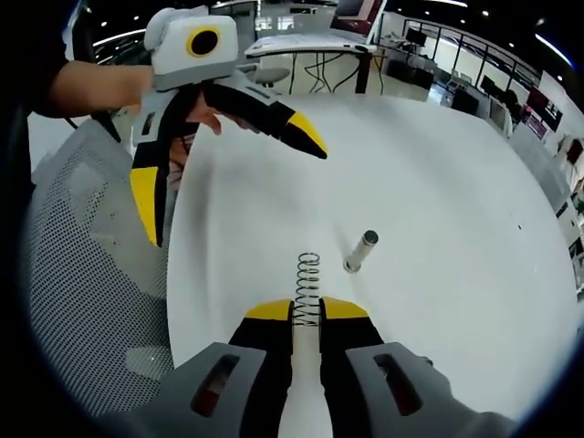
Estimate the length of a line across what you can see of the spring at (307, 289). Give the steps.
Actual size ≈ 2.0 cm
Endpoints: (296, 289), (318, 290)
Size in pixels = √((318 - 296)² + (290 - 289)²) = 22 px
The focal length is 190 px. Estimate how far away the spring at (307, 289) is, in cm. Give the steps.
Depth = focal length · actual size / size in pixels = 190 · 2.0 / 22 = 17.3 cm
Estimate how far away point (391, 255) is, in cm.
18.3
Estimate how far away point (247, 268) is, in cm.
17.5
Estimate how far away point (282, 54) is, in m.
0.276
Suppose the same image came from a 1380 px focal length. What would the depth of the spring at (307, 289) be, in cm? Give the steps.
Depth = focal length · actual size / size in pixels = 1380 · 2.0 / 22 = 125.5 cm
